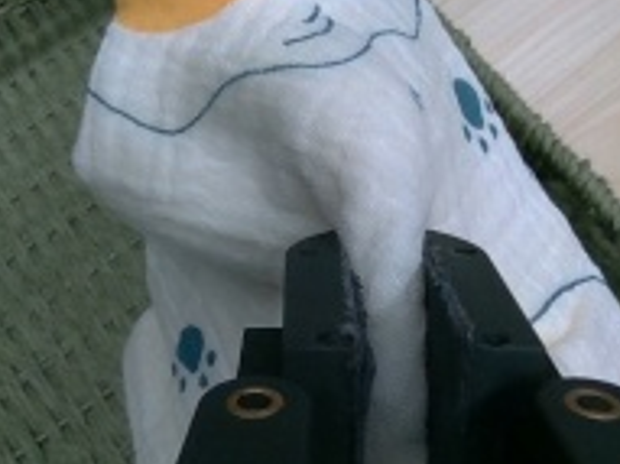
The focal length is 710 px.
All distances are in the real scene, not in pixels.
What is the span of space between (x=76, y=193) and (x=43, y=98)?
5.3 centimetres

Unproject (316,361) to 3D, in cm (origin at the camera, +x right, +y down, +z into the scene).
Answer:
(0.1, 1.4, 7.8)

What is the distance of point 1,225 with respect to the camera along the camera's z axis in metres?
0.317

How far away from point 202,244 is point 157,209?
11mm

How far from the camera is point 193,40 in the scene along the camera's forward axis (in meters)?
0.124

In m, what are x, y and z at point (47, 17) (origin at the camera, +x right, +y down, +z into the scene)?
(-0.130, -0.106, 0.351)

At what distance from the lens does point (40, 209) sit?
1.045ft

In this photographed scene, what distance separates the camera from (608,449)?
0.064 metres

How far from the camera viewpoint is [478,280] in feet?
0.298

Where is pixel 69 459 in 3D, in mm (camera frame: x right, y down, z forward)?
(-97, 92, 283)

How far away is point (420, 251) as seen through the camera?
0.326 ft

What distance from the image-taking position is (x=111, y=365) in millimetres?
294

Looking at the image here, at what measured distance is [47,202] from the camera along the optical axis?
12.57 inches

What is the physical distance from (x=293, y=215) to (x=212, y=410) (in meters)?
0.052

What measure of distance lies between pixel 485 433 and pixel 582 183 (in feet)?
0.406

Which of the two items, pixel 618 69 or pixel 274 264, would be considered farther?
pixel 618 69

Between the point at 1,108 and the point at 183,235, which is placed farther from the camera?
the point at 1,108

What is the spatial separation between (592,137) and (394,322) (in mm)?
253

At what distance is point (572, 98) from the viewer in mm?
321

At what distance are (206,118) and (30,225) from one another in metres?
0.221

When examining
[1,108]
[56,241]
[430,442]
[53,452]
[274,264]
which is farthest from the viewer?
[1,108]

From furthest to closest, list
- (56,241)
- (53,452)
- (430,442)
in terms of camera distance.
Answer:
(56,241) → (53,452) → (430,442)

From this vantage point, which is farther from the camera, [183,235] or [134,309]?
[134,309]
